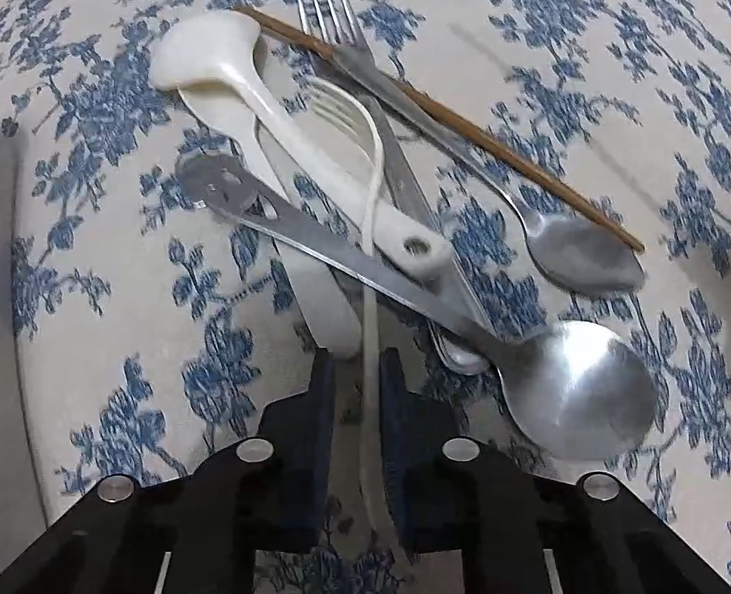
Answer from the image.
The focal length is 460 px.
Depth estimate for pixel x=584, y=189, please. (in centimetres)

About 15.5 cm

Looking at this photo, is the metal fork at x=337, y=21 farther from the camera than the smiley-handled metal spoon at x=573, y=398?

Yes

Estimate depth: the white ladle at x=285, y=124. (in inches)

About 6.2 in

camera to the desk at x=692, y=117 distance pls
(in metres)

About 0.170 m

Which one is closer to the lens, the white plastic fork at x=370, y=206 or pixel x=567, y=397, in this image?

Pixel x=567, y=397

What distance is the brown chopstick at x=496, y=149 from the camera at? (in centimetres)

About 15.7 cm

